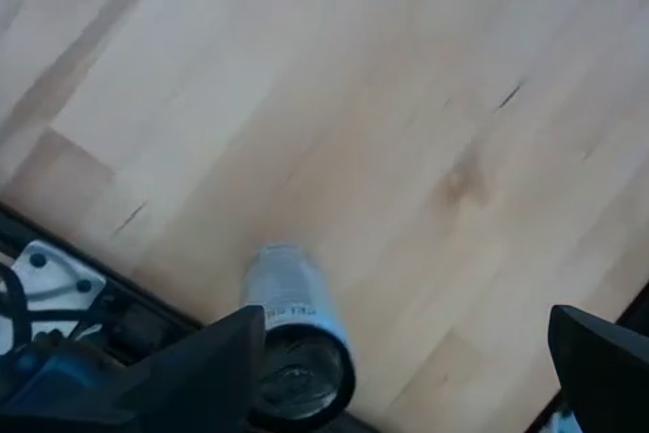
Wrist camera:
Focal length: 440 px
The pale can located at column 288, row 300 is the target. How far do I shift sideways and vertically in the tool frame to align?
left: 4.6 centimetres, then down: 4.1 centimetres
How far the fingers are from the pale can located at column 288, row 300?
11.1 centimetres
